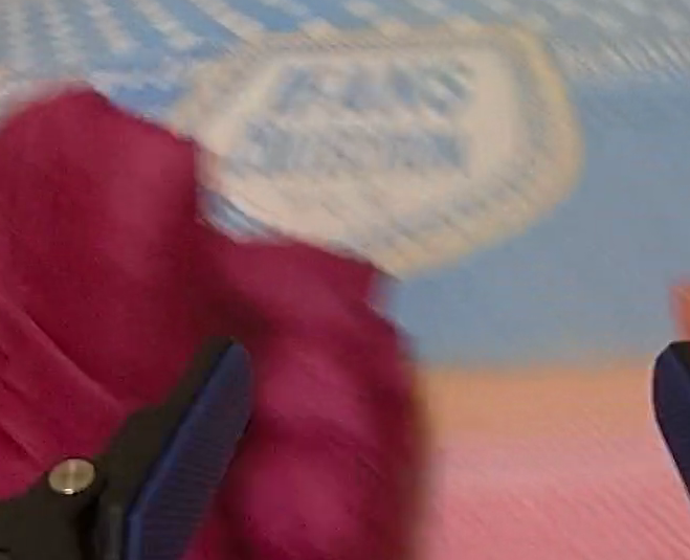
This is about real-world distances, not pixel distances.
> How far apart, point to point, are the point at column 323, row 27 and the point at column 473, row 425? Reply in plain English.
The real-world distance between the point at column 323, row 27 and the point at column 473, row 425 is approximately 46.4 cm.
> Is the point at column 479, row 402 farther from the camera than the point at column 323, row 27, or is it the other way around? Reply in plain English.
Between the point at column 479, row 402 and the point at column 323, row 27, the one lying at greater depth is the point at column 323, row 27.
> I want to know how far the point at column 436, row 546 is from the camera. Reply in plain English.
The camera sees the point at column 436, row 546 at a depth of 25.9 cm.
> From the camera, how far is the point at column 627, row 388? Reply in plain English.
The range from the camera to the point at column 627, row 388 is 29.8 cm.
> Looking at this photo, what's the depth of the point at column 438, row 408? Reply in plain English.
Looking through the camera, the point at column 438, row 408 is about 30.8 cm away.
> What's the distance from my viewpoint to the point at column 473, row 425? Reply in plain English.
The point at column 473, row 425 sits 29.9 cm from the camera.
